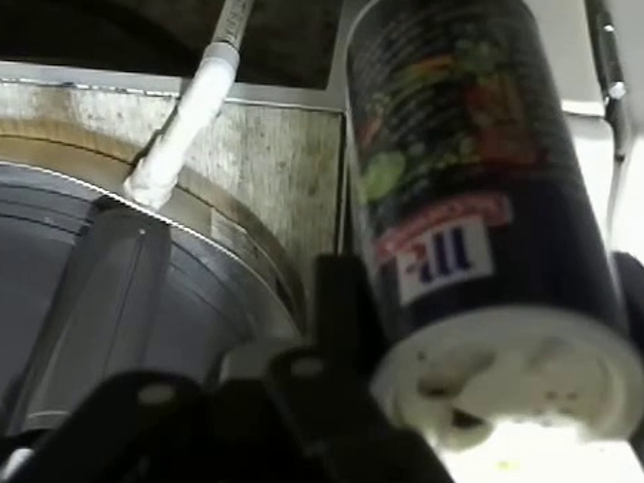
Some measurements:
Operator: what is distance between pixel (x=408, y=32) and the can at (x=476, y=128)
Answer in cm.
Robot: 3.2 centimetres
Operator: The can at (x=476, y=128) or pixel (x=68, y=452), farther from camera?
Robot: The can at (x=476, y=128)
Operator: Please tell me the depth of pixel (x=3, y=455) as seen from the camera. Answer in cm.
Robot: 75.1 centimetres
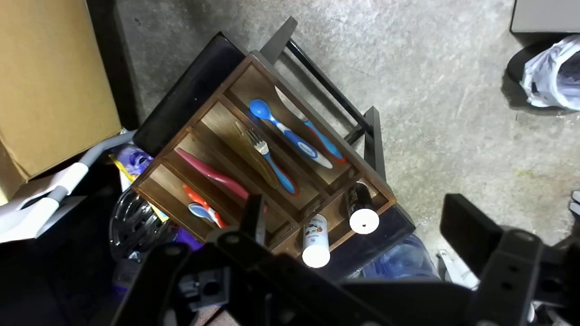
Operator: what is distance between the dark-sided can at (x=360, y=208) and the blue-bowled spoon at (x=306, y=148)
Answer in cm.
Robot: 12.0 centimetres
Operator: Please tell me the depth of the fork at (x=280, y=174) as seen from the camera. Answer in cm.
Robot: 52.4 centimetres
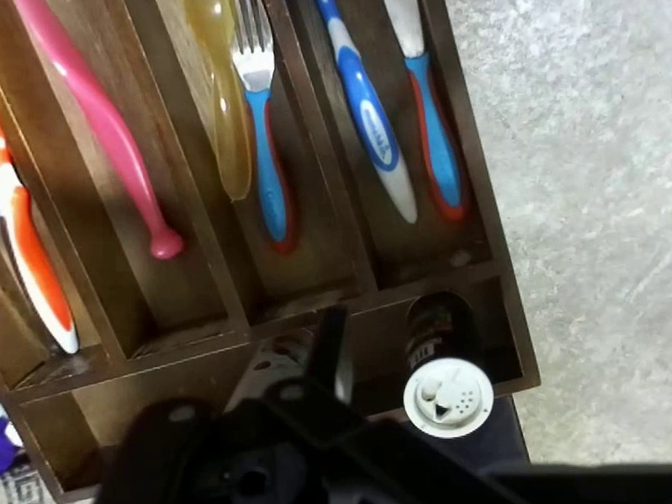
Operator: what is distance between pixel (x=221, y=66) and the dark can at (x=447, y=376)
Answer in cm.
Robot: 18.4 centimetres
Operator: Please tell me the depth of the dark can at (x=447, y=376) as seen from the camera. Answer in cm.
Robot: 27.1 centimetres
